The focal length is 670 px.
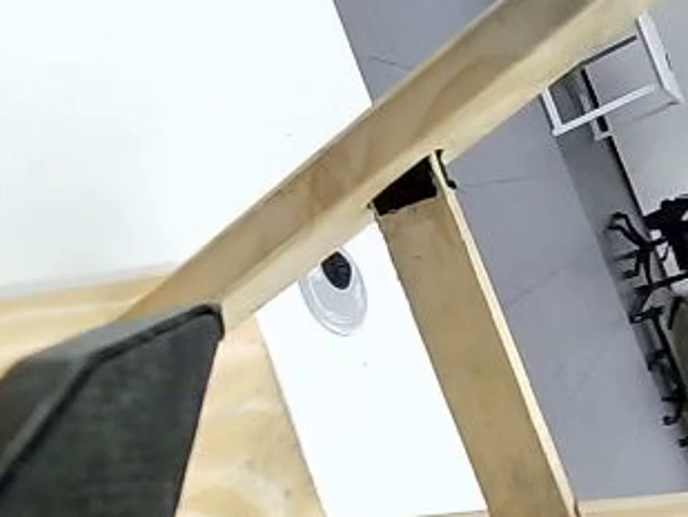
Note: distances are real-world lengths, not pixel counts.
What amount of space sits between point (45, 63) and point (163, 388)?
0.233m

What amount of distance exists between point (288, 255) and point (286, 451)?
0.449ft

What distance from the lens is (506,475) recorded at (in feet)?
0.576

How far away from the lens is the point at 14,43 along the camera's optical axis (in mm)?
274

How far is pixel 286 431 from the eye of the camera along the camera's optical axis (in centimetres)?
29.9

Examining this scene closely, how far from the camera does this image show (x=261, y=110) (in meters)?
0.381

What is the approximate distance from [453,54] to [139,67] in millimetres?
209

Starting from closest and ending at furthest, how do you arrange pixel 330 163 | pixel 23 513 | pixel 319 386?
pixel 23 513, pixel 330 163, pixel 319 386

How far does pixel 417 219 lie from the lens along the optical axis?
0.171 meters

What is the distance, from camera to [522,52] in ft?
0.452

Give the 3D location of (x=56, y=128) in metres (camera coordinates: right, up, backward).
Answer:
(-0.105, 0.049, -0.276)

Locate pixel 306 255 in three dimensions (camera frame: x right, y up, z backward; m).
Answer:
(-0.010, 0.001, -0.188)

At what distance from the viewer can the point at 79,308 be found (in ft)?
0.823

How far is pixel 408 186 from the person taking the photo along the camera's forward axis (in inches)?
6.66

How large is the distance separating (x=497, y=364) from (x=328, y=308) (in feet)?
0.680

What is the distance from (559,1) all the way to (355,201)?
69 millimetres

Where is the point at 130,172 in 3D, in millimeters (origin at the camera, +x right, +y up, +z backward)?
(-85, 35, -296)

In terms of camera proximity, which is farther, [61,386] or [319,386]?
[319,386]

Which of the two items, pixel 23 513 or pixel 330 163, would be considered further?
pixel 330 163

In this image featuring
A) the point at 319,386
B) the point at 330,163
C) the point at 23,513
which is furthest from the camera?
the point at 319,386

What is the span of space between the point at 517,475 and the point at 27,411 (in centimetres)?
13.5

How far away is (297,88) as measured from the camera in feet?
1.366
